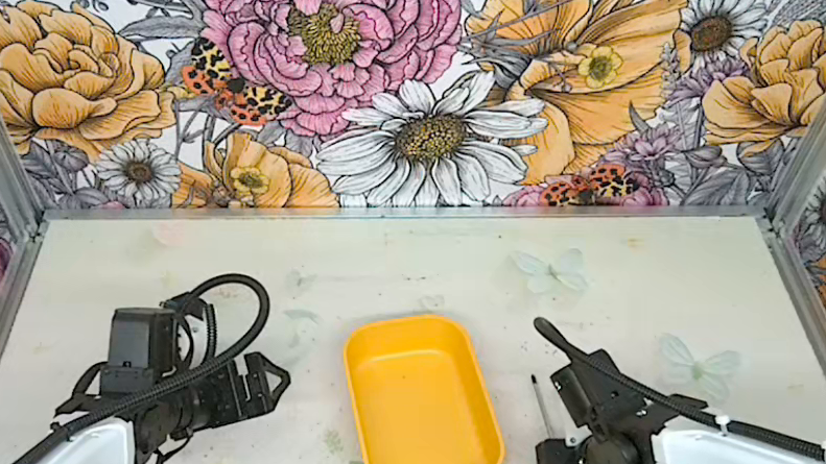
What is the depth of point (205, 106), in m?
1.13
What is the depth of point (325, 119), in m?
1.15
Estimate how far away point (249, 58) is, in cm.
107.5
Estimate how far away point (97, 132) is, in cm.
116.6
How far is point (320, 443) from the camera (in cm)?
98.8
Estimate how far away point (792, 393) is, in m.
1.03
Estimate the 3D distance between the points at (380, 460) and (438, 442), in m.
0.09
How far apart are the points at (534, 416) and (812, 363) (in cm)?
40.1
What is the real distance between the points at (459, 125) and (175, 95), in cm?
40.7
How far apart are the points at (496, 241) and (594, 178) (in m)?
0.19
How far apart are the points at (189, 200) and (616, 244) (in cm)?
67.1
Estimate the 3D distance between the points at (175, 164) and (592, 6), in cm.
63.6
